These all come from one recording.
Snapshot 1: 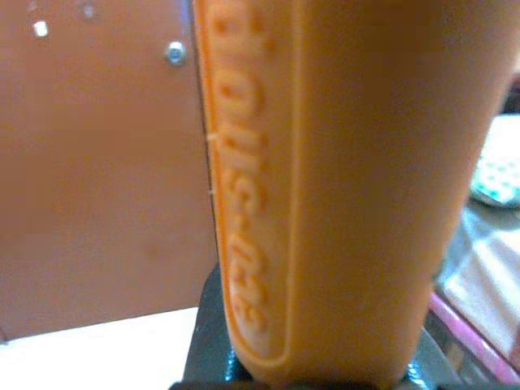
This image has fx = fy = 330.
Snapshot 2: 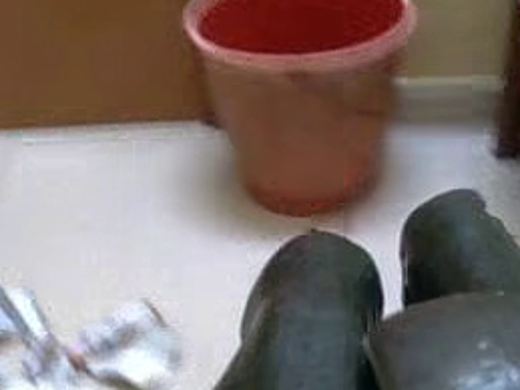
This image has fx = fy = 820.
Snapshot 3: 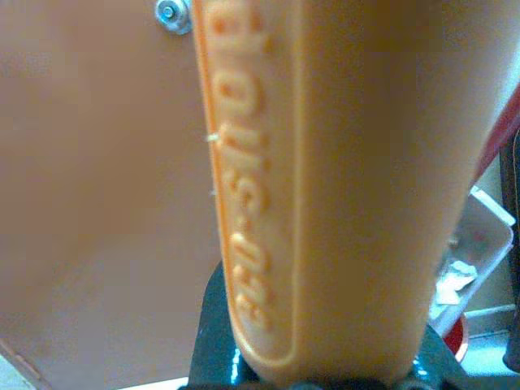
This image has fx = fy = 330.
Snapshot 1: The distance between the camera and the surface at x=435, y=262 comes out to 2.1 in.
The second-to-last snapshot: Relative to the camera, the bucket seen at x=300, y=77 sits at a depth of 40.4 in.
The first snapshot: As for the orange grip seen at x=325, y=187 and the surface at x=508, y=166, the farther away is the surface at x=508, y=166.
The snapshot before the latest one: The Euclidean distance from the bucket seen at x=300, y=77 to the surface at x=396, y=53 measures 5.7 in.
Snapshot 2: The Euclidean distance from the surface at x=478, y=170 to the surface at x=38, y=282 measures 26.5 in.
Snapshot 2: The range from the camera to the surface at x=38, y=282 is 45.9 in.
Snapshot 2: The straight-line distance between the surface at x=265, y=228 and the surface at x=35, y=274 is 12.9 in.
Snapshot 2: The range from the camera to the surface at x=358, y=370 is 2.7 in.
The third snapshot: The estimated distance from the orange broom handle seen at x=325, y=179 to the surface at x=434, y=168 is 0.6 in.
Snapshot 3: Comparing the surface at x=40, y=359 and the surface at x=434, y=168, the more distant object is the surface at x=40, y=359.
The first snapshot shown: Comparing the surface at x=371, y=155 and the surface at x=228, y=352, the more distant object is the surface at x=228, y=352.
